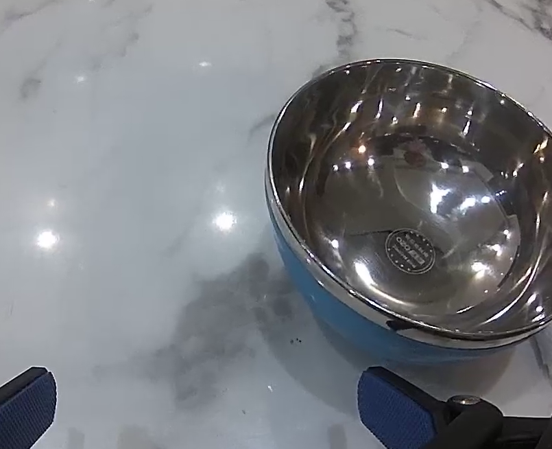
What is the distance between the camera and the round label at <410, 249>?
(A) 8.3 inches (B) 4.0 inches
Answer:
A
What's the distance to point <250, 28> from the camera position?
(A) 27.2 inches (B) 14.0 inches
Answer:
B
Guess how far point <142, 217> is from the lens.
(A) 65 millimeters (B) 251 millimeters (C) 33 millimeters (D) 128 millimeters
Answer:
B
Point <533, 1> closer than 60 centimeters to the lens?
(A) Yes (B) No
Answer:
A
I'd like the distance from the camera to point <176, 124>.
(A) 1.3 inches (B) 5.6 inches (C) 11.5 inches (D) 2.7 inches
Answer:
C
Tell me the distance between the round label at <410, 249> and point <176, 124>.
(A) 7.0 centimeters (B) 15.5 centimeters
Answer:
B
